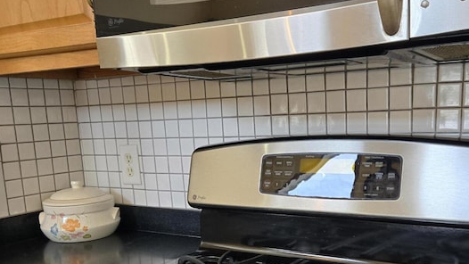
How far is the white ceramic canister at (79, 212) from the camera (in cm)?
141.6
